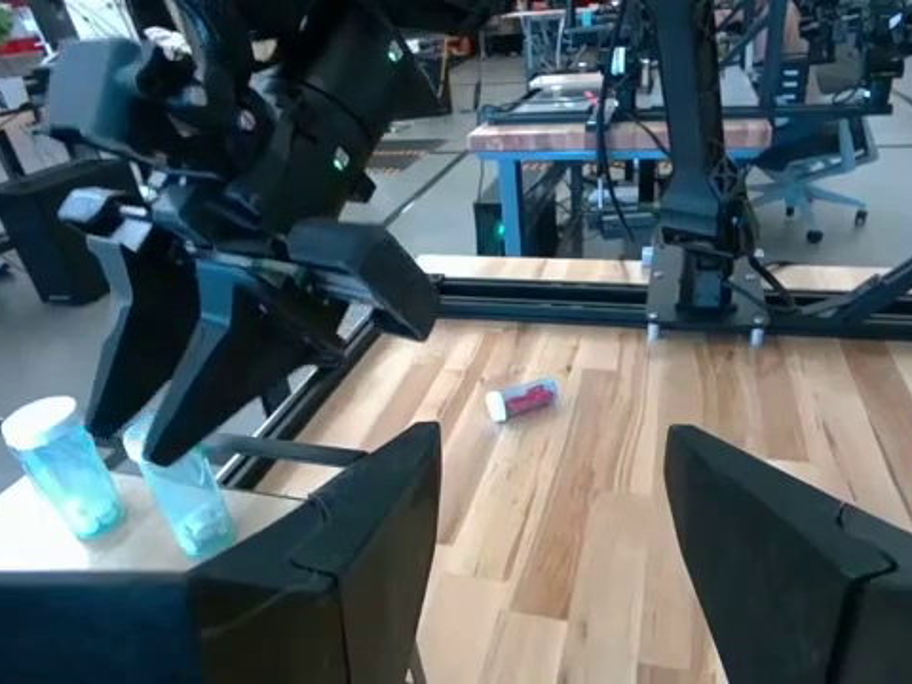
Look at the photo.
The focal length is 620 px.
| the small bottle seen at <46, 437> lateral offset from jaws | 20.1 cm left |
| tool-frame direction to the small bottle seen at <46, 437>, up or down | down |
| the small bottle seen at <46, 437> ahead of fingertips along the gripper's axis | 12.5 cm |
